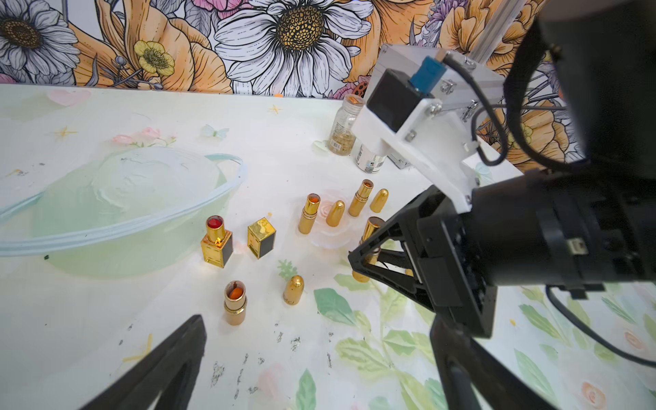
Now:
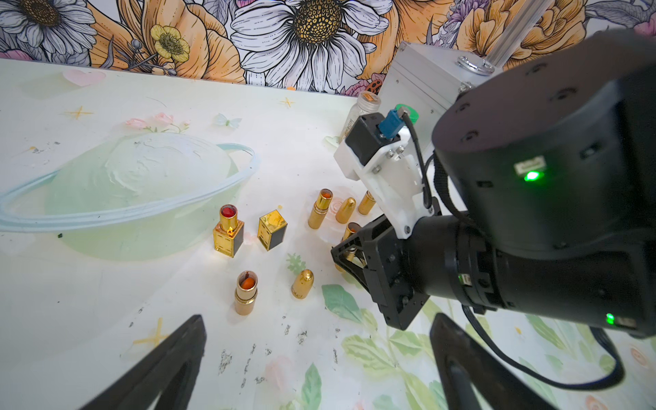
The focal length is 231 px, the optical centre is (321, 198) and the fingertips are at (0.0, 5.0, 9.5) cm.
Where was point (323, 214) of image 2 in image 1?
[312, 218]
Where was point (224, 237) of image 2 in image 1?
[213, 248]
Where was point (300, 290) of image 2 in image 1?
[291, 297]
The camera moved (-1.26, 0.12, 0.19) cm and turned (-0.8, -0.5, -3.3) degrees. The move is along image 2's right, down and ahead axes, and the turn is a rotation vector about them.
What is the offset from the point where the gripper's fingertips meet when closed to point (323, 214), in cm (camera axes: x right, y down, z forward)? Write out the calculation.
Same point in image 1: (312, 218)
Lens distortion: small
With the camera's turn undone = (312, 218) rotated by (0.8, 0.5, 3.3) degrees = (313, 214)
Parallax in x = 313 - 323 = -10 px
Pixels from centre = 313 - 321 = -8 px
Depth = (focal length · move right - pixels from centre · move ahead) / parallax = (231 · (-1.26) - (-8) · 0.19) / (-10) = (-291.06 - (-1.52)) / (-10) = -289.54 / (-10) = 29.0 cm
Right of the camera = (x - centre x) · depth / focal length = (323 - 321) · 29.0 / 231 = 0.3 cm
Down from the camera = (y - centre y) · depth / focal length = (214 - 198) · 29.0 / 231 = 2.0 cm
From the fingertips = (right, down, depth) - fingertips = (0.3, 2.0, 29.0) - (0.0, 5.0, 9.5) = (0.3, -3.0, 19.5) cm
Would closing now pinch that exact spot? no
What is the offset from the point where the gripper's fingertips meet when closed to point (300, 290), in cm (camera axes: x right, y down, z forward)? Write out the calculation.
Same point in image 1: (291, 297)
Lens distortion: small
With the camera's turn undone = (291, 297) rotated by (0.8, 0.5, 3.3) degrees = (288, 291)
Parallax in x = 288 - 300 = -12 px
Pixels from centre = 288 - 321 = -33 px
Depth = (focal length · move right - pixels from centre · move ahead) / parallax = (231 · (-1.26) - (-33) · 0.19) / (-12) = (-291.06 - (-6.27)) / (-12) = -284.79 / (-12) = 23.7 cm
Right of the camera ≈ -2.1 cm
Down from the camera ≈ 9.0 cm
From the fingertips = (right, down, depth) - fingertips = (-2.1, 9.0, 23.7) - (0.0, 5.0, 9.5) = (-2.1, 4.0, 14.2) cm
Would closing now pinch that exact spot? no
